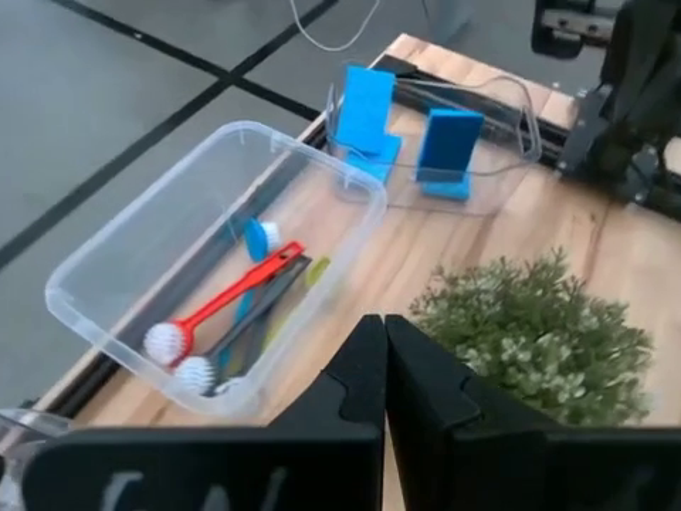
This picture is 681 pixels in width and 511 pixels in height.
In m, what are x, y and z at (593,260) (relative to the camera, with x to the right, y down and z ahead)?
(0.322, 0.006, 0.579)

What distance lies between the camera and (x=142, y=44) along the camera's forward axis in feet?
7.125

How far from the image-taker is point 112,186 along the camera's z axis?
5.467 feet

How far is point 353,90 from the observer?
605 mm

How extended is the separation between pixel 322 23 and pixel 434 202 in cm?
212.4

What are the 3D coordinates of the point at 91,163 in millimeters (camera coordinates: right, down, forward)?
(-935, -344, 1724)

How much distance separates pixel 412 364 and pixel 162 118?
6.709 feet

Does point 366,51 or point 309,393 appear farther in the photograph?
point 366,51

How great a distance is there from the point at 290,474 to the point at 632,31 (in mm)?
335

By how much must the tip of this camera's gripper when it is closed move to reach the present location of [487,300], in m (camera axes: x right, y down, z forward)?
(0.093, 0.012, 0.216)

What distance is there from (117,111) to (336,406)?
214.3 centimetres

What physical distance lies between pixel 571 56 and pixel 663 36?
0.080 metres

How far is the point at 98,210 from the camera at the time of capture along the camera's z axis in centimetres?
160.0

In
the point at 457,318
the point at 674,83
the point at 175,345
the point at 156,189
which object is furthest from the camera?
the point at 175,345

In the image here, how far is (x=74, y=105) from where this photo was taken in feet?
6.246

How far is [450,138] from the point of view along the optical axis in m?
0.553

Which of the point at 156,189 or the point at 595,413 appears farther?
the point at 156,189

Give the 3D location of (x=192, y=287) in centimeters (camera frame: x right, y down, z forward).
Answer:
(-16.5, 3.5, 51.1)

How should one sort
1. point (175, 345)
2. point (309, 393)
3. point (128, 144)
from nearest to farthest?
point (309, 393), point (175, 345), point (128, 144)

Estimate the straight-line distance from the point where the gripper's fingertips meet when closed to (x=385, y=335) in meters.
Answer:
0.017

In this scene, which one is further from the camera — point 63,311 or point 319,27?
point 319,27

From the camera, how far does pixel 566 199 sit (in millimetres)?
635

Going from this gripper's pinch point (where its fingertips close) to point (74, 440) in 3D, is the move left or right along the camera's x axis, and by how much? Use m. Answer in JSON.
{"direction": "left", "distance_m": 0.032}

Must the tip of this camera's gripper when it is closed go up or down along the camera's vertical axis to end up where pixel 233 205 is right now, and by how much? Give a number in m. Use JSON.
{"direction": "up", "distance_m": 0.076}

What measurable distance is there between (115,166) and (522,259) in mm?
1610

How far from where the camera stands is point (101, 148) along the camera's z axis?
177.5 centimetres

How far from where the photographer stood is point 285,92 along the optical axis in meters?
2.037
